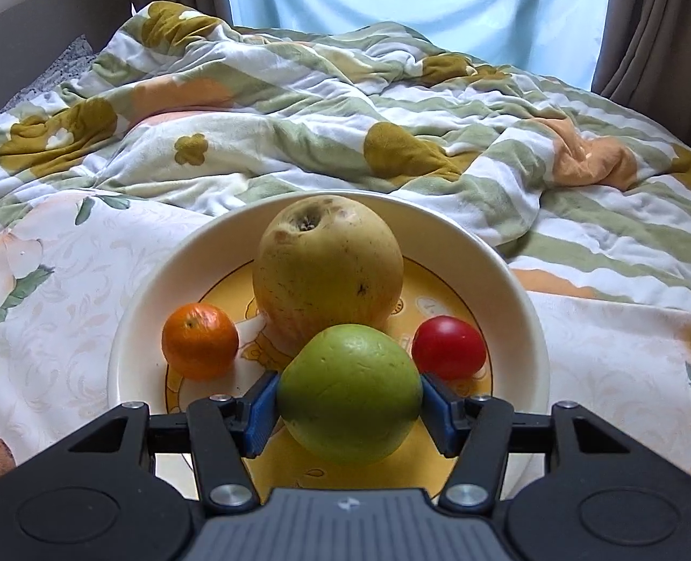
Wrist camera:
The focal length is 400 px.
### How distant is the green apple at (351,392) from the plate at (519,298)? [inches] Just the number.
4.2

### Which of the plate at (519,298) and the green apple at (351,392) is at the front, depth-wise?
green apple

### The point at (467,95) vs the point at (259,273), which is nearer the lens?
point at (259,273)

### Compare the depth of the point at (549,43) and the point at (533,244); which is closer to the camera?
point at (533,244)

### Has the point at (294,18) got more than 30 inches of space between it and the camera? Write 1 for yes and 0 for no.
1

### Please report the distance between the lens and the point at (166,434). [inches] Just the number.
3.3

